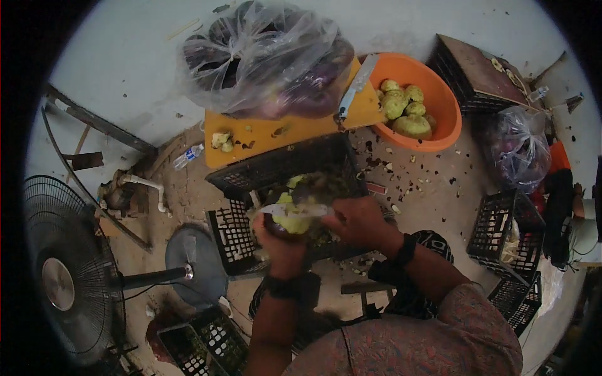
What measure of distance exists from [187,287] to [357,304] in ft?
2.586

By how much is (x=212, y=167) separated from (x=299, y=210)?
0.425 metres

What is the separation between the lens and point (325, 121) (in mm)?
545

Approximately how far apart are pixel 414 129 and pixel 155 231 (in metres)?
1.390

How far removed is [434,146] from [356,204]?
513 mm

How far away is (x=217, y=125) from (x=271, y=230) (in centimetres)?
48.1

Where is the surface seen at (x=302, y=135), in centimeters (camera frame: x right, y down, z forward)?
(-4.5, -18.5, 54.2)

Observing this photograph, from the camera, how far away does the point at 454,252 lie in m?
0.721

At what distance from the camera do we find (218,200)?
0.818 meters

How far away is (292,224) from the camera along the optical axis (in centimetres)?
28.9

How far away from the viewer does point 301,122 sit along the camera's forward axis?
545 millimetres

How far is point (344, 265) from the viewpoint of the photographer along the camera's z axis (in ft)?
2.489

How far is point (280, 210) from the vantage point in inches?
11.04

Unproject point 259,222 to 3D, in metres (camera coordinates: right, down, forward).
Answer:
(-0.093, 0.037, 0.295)

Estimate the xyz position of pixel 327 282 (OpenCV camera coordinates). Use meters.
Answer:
(0.040, 0.344, 0.746)

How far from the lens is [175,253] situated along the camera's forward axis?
0.751 m

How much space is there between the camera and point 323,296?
28.59 inches

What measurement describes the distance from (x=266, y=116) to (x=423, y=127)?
1.948ft
